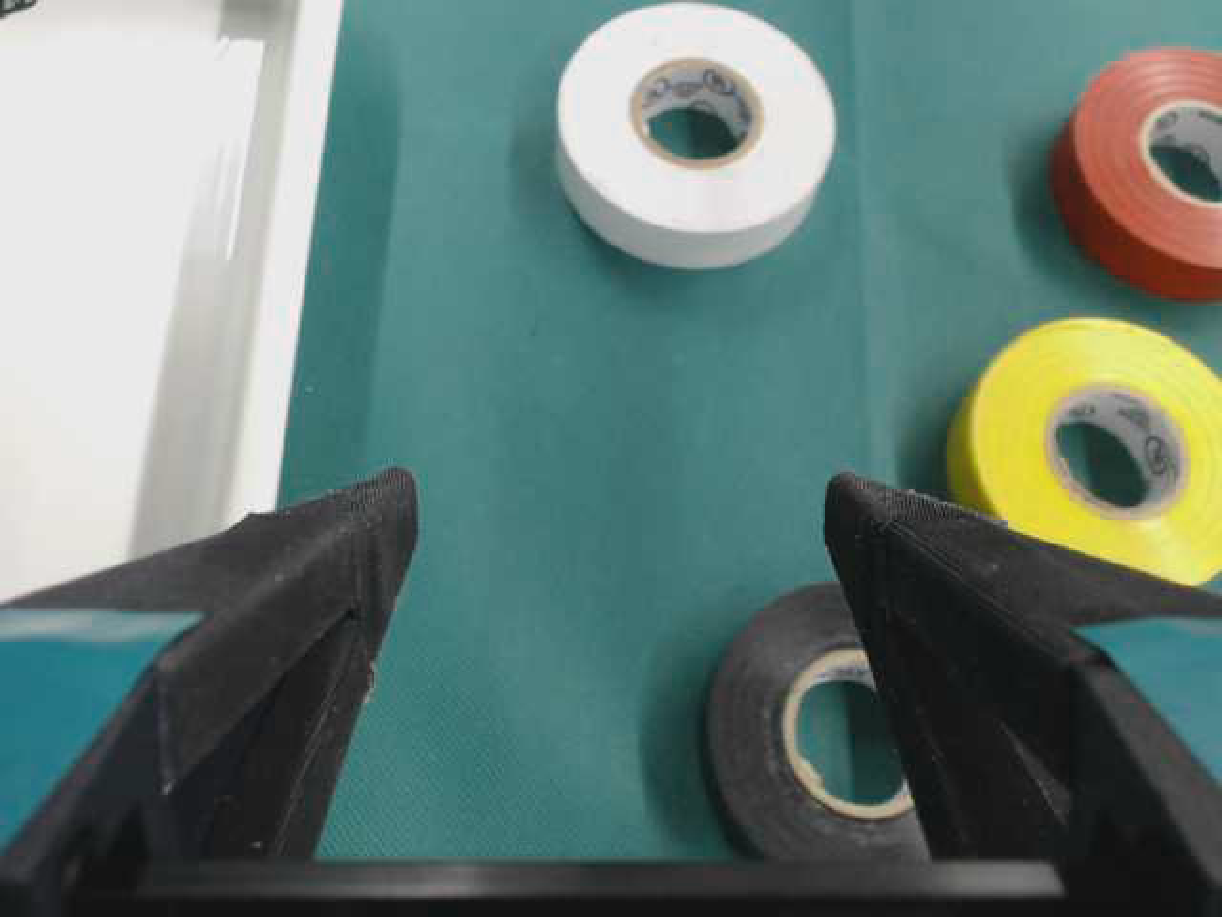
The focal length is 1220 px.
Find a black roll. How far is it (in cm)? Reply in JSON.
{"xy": [774, 807], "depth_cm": 26.0}
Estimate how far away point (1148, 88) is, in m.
0.341
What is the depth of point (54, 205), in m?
0.320
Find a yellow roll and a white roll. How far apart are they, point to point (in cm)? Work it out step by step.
Yellow roll: pixel (1110, 373), depth ~ 30.5 cm
White roll: pixel (676, 211), depth ~ 31.5 cm
Difference in the image plane ~ 11.7 cm
Depth difference = 31.5 - 30.5 = 1.0 cm
Straight-line distance = sqrt(difference in the image plane**2 + depth difference**2) = sqrt(11.7**2 + 1.0**2) = 11.7 cm
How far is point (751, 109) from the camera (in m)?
0.330
